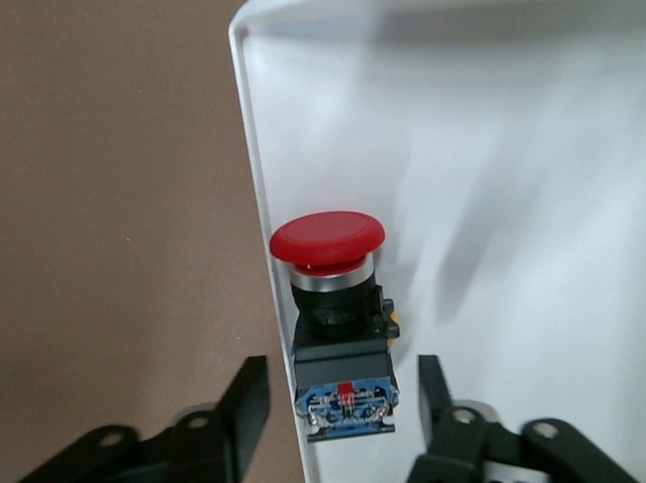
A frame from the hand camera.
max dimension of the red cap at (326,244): 1.4 inches
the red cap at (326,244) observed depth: 5.6 inches
